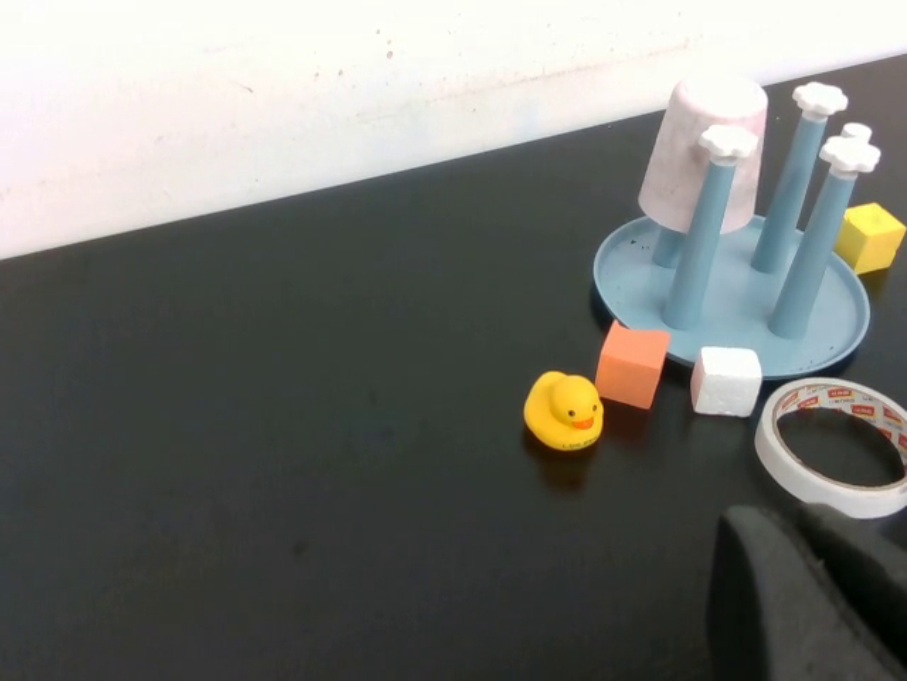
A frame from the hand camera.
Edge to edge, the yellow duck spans 4.5cm.
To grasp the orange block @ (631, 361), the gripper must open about 3.6cm.
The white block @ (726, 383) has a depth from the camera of 51.5cm.
